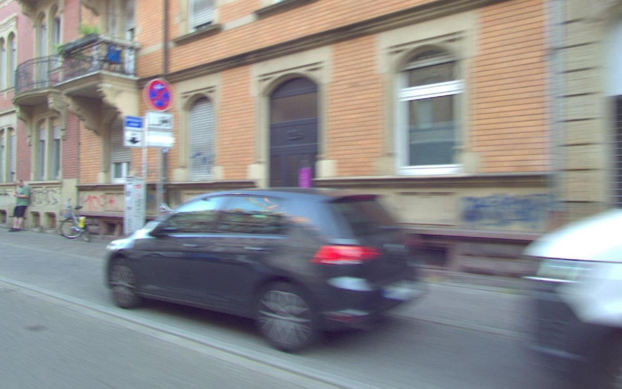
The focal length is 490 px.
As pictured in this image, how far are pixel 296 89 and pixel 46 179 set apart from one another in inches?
423

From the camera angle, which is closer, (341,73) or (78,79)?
(341,73)

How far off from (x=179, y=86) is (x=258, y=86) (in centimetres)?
264

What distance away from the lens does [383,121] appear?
26.7 feet

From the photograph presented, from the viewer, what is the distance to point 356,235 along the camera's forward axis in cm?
435

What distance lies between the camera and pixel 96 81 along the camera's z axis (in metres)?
11.8

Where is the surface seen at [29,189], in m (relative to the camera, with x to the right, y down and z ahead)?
(-9.80, -0.15, 16.65)

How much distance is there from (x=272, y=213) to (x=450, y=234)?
3588 millimetres

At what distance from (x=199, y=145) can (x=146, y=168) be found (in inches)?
70.2

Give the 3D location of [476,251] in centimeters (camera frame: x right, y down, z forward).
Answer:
(237, 80, 718)

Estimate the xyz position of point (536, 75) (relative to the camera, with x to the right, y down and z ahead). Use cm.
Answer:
(303, -155, 669)

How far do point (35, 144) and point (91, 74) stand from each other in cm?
486

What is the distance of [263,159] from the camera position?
9.95 m

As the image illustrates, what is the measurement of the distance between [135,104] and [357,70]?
6.71 metres

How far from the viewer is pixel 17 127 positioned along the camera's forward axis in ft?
58.8

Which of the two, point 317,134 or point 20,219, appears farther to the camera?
point 20,219

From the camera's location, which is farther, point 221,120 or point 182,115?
point 182,115

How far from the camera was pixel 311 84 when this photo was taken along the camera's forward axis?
927cm

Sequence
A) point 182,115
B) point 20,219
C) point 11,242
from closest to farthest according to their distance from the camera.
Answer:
point 182,115, point 11,242, point 20,219

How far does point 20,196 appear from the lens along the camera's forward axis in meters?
16.5

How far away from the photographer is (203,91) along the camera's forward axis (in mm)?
11082

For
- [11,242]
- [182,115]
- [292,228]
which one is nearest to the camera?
[292,228]

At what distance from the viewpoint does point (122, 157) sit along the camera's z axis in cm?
1339
